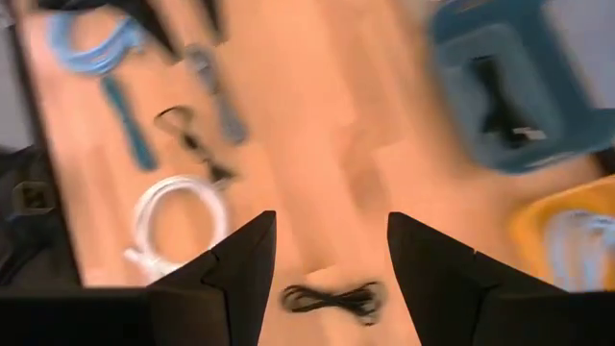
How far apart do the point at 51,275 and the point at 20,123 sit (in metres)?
0.25

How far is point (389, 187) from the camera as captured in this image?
0.41 m

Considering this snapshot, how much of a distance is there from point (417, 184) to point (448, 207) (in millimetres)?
47

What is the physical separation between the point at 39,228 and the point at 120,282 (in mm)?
158

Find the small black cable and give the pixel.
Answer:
(331,301)

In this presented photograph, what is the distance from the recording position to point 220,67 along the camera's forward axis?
46.3 cm

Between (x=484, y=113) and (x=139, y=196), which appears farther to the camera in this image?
(x=139, y=196)

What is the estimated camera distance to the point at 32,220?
48.0 centimetres

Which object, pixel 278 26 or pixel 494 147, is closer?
pixel 494 147

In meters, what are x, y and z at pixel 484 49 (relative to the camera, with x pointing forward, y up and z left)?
(0.400, 0.158, -0.231)

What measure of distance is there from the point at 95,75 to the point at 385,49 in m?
0.45

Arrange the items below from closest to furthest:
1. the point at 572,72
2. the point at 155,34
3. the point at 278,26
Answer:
the point at 155,34
the point at 572,72
the point at 278,26

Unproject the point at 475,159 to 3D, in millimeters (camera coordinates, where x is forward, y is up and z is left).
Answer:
(388, 16, -211)

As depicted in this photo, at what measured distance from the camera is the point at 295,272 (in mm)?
417

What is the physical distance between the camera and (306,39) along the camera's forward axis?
447 millimetres

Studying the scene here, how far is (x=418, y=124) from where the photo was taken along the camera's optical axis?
16.17 inches

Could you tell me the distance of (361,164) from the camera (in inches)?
16.44

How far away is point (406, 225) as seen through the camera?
9.2cm
